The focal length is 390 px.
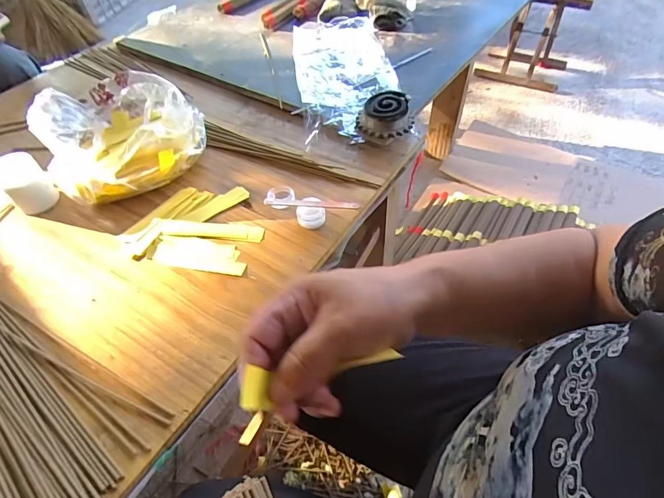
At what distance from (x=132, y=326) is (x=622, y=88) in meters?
1.743

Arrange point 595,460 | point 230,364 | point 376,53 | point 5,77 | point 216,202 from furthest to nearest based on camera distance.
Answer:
point 5,77 → point 376,53 → point 216,202 → point 230,364 → point 595,460

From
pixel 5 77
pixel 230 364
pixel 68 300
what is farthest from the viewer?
pixel 5 77

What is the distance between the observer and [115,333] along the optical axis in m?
0.427

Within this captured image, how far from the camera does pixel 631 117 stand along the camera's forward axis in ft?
4.375

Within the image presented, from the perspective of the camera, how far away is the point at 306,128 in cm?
63.8

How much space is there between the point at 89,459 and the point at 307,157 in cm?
44.4

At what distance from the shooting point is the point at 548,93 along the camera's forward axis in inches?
55.57

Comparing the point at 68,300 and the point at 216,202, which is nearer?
the point at 68,300

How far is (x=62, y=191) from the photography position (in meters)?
0.572

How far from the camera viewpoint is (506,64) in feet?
4.791

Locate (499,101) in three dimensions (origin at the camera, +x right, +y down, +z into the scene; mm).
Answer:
(598, -525, 1393)

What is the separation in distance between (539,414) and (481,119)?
1281mm

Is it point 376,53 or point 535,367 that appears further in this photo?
point 376,53

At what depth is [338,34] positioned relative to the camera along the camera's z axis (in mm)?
773

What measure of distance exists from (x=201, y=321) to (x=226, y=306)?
1.21 inches

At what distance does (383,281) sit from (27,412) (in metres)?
0.378

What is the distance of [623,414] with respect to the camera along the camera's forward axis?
16.7cm

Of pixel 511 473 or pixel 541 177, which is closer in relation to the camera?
pixel 511 473

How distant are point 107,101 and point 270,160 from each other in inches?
11.97

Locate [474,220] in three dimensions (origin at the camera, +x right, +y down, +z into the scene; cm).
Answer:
(34.3, -6.9, 94.0)

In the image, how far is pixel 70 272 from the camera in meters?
0.482

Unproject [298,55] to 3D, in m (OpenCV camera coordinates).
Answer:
(-0.062, -0.359, 0.723)
